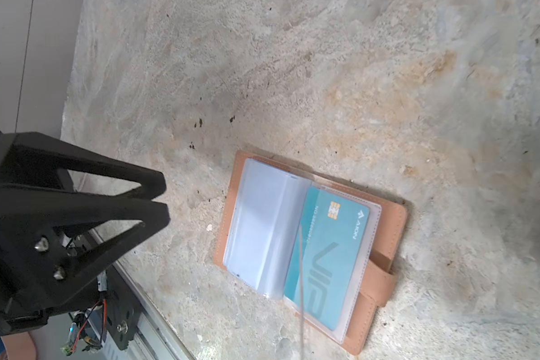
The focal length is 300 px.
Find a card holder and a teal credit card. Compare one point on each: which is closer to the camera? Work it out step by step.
Card holder: pixel (377, 284), depth ≈ 20.2 cm
Teal credit card: pixel (332, 218), depth ≈ 22.5 cm
Comparison: 20.2 < 22.5
Closer to the camera: card holder
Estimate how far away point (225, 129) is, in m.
0.306
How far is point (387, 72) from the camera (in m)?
0.212
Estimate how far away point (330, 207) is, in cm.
22.6
